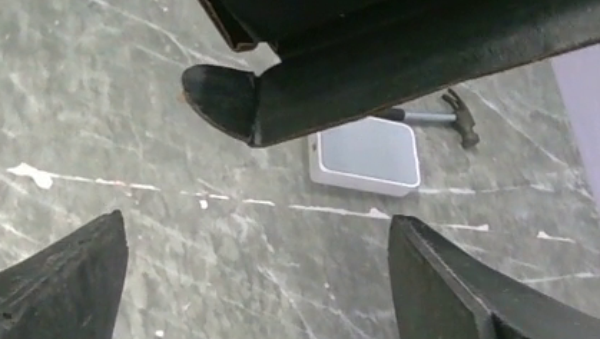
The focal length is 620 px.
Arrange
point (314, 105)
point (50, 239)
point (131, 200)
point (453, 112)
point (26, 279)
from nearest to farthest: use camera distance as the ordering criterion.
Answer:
point (26, 279)
point (314, 105)
point (50, 239)
point (131, 200)
point (453, 112)

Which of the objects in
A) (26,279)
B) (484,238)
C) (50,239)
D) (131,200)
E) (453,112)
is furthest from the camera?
(453,112)

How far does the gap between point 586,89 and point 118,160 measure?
0.555 metres

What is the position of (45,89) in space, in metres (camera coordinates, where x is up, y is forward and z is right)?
(0.066, 0.504, -0.211)

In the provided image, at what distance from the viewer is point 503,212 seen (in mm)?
642

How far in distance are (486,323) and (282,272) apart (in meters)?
0.438

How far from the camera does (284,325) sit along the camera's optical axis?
0.492 meters

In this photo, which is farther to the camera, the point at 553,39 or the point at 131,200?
the point at 131,200

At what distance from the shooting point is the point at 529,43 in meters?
0.122

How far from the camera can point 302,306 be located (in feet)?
1.659

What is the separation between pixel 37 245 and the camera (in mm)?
446

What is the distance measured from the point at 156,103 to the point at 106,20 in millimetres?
97

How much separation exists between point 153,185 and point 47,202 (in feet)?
0.271

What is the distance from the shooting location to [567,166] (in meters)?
0.715

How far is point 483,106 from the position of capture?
2.320 feet

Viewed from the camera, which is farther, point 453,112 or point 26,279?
point 453,112

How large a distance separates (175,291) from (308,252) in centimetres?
12.0

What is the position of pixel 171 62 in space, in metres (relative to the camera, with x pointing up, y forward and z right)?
(0.099, 0.566, -0.119)

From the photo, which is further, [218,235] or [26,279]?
[218,235]

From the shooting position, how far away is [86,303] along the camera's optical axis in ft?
0.383

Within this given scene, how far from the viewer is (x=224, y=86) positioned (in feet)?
0.471

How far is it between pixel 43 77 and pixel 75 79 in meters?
0.025

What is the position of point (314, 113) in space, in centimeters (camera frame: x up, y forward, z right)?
(1.3, 13.9, 0.3)
